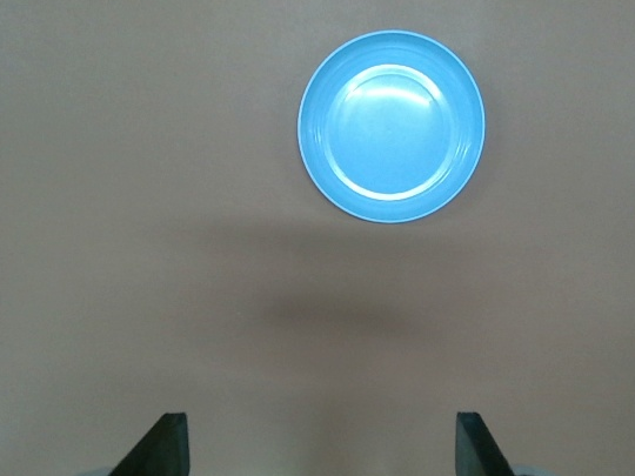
Q: If the hand keeps moving straight where it points, how far until the fingertips are level with the blue plate seen at 390,114?
A: Around 346 millimeters
Q: How far must the end effector travel sideways and vertically to aim directly at the blue plate seen at 390,114?
A: Right: 52 millimeters, up: 179 millimeters
